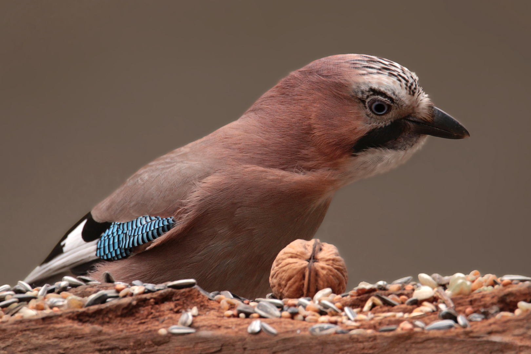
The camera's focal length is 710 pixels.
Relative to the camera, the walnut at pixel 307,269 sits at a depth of twenty-nine centimetres.
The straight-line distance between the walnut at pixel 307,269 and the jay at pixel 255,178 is six centimetres.
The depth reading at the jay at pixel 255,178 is thirty-three centimetres.
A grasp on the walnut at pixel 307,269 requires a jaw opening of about three centimetres.
